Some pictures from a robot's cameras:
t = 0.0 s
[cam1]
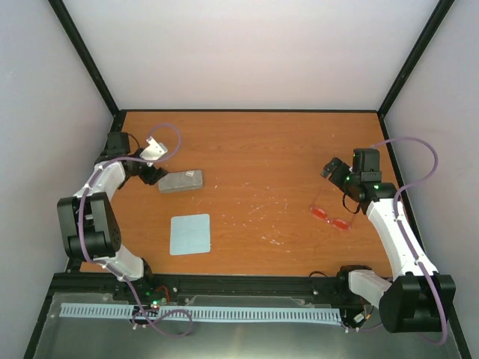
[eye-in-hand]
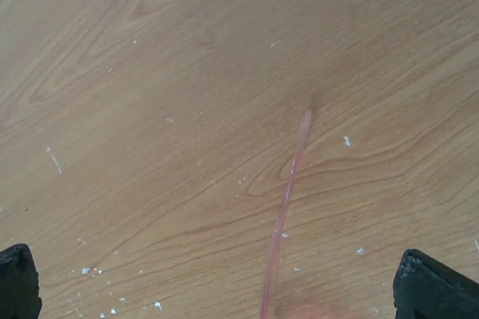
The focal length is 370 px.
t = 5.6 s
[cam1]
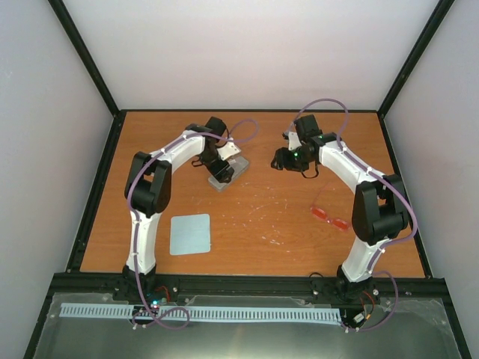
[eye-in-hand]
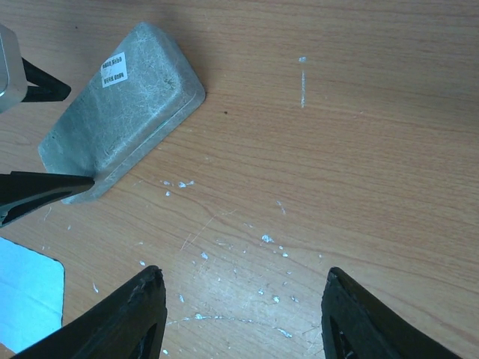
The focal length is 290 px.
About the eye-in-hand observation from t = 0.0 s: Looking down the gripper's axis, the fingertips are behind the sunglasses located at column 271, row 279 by four inches.
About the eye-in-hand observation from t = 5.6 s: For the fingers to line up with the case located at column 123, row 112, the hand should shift three inches left.
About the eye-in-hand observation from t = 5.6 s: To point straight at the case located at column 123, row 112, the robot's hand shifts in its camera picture up.
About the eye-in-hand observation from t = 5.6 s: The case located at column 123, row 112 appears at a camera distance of eight inches.
